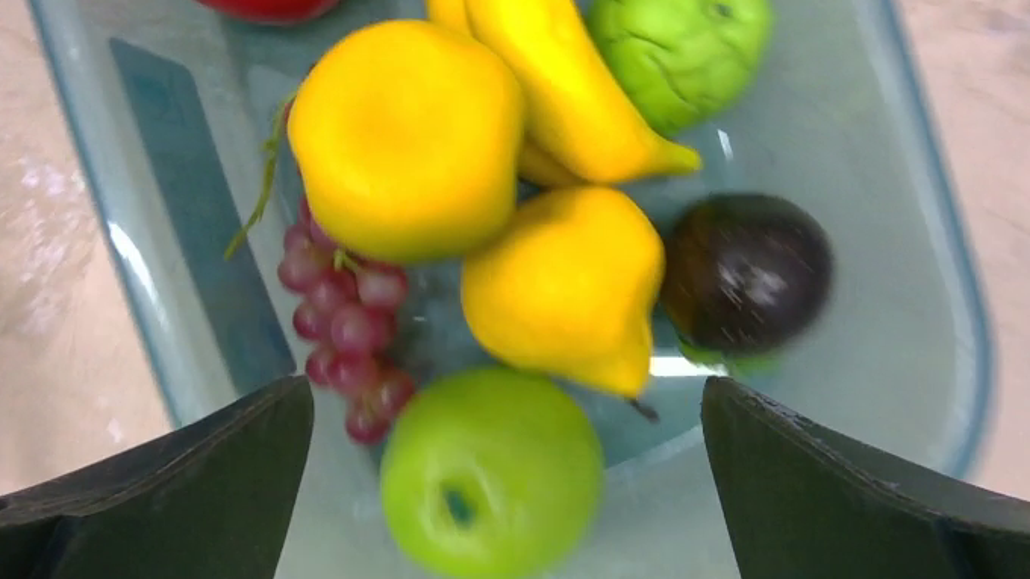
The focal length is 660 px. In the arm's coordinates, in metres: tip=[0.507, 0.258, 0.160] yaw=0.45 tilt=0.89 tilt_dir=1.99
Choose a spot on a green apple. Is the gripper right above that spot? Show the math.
Green apple: at (491, 458)
Going straight down, the gripper lands at: (500, 375)
Offset right in the picture ≈ -0.003 m
Offset up in the picture ≈ -0.025 m
Picture right, in the arm's axes = (cos(yaw), sin(yaw)) = (cos(0.45), sin(0.45)) = (0.900, 0.435)
Picture up, in the arm's axes = (-sin(yaw), cos(yaw)) = (-0.435, 0.900)
Move = offset right · picture right + offset up · picture up = -0.003 · (0.900, 0.435) + (-0.025) · (-0.435, 0.900) = (0.008, -0.024) m
Target = tip + move = (0.507, 0.258) + (0.008, -0.024) = (0.515, 0.234) m
Length of the move = √(0.008² + (-0.024)²) = 0.025 m
Lined up (within 0.02 m)? 0.025 ≥ 0.02, so no
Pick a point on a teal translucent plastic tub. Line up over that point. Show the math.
Teal translucent plastic tub: at (174, 76)
Going straight down, the gripper lands at: (500, 375)
Offset right in the picture ≈ -0.117 m
Offset up in the picture ≈ 0.105 m
Picture right, in the arm's axes = (cos(yaw), sin(yaw)) = (cos(0.45), sin(0.45)) = (0.900, 0.435)
Picture up, in the arm's axes = (-sin(yaw), cos(yaw)) = (-0.435, 0.900)
Move = offset right · picture right + offset up · picture up = -0.117 · (0.900, 0.435) + 0.105 · (-0.435, 0.900) = (-0.151, 0.044) m
Target = tip + move = (0.507, 0.258) + (-0.151, 0.044) = (0.356, 0.302) m
Length of the move = √((-0.151)² + 0.044²) = 0.157 m
Lined up already (within 0.02 m)? 0.157 ≥ 0.02, so no
